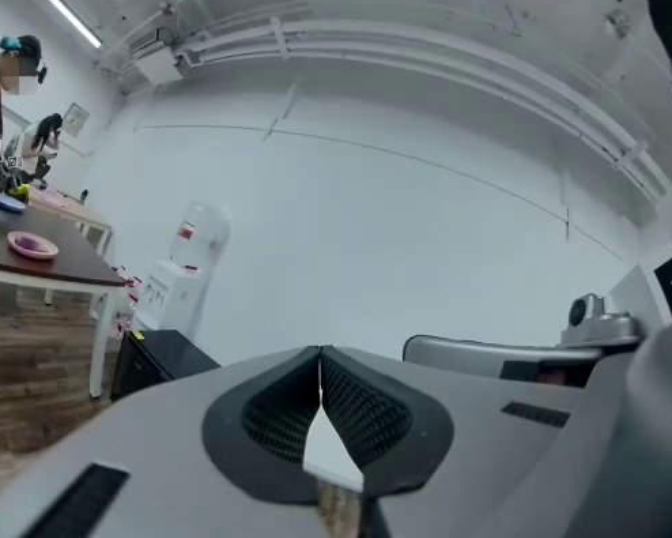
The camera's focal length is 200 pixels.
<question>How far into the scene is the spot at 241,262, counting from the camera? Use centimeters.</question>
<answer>132.0 centimeters.</answer>
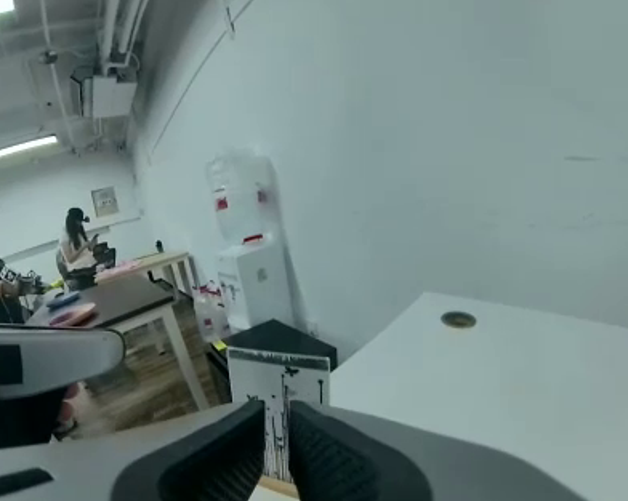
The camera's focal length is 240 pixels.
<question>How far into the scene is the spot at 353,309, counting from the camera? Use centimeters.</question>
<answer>104.9 centimeters.</answer>
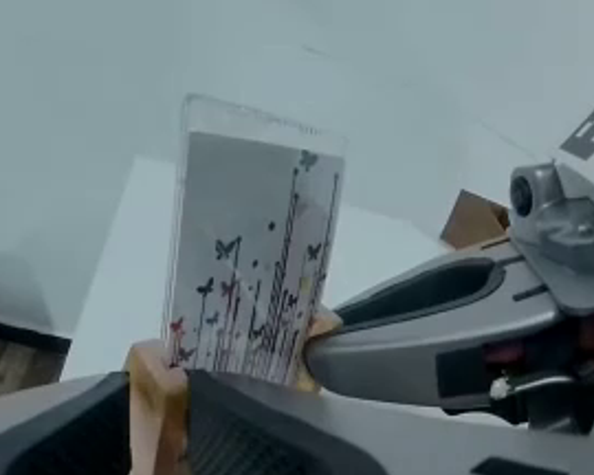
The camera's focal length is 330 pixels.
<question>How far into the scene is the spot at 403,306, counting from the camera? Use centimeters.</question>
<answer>18.2 centimeters.</answer>
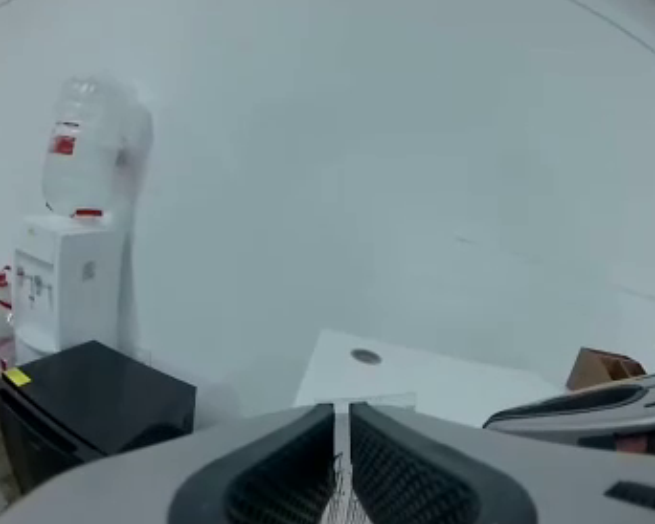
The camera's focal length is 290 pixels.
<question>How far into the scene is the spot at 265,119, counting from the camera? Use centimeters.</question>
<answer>86.7 centimeters.</answer>
